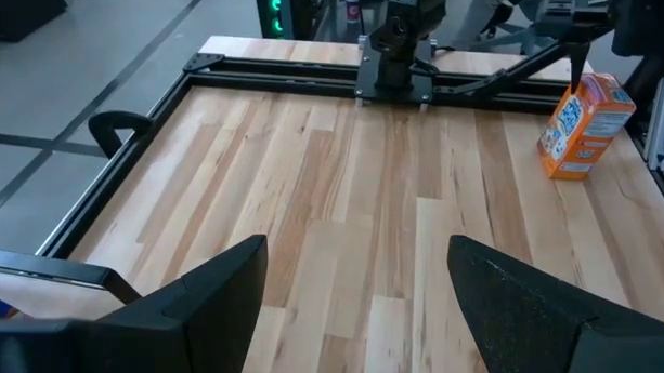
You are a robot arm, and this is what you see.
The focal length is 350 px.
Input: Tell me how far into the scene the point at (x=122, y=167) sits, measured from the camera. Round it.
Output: Roughly 20 inches.
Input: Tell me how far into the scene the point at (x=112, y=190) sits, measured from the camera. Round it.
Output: Roughly 19 inches.
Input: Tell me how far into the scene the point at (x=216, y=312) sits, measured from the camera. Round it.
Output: Roughly 3 inches.
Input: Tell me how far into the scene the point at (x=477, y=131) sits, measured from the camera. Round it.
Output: Roughly 22 inches.
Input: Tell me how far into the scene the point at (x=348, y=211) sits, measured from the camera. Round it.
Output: Roughly 18 inches.
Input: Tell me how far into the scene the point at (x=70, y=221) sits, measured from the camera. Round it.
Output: Roughly 17 inches.
